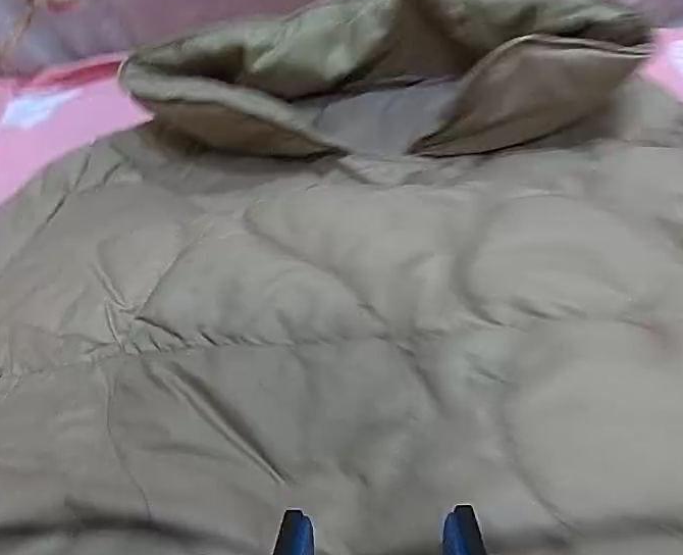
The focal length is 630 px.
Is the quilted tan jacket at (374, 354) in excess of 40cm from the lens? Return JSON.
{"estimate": false}
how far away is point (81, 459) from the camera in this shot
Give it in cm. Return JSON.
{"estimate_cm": 16.0}
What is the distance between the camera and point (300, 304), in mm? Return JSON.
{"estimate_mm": 211}
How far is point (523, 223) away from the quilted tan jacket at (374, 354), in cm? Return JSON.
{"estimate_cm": 7.9}
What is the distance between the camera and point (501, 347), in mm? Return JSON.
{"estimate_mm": 186}
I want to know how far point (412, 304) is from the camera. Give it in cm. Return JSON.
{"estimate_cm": 20.8}
